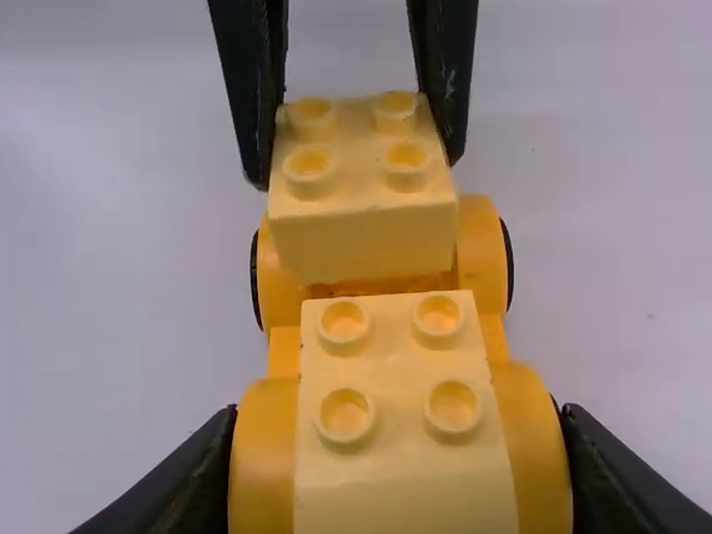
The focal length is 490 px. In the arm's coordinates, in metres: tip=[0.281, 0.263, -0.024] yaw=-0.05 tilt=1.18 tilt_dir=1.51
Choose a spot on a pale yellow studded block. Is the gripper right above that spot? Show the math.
Pale yellow studded block: pixel (396, 389)
Going straight down, the gripper lands at: (403, 436)
Offset right in the image: about -0.001 m
Offset up in the image: about -0.001 m
Image right, in the arm's axes = (cos(yaw), sin(yaw)) = (cos(-0.05), sin(-0.05)) = (0.999, -0.050)
Image up, in the arm's axes = (-sin(yaw), cos(yaw)) = (0.050, 0.999)
Move = offset right * image right + offset up * image up = -0.001 * (0.999, -0.050) + (-0.001) * (0.050, 0.999) = (-0.001, -0.001) m
Goal = tip + move = (0.281, 0.263) + (-0.001, -0.001) = (0.280, 0.262) m
Length of the move = sqrt((-0.001)^2 + (-0.001)^2) = 0.001 m
Lined up (within 0.02 m)? 0.001 < 0.02, so yes
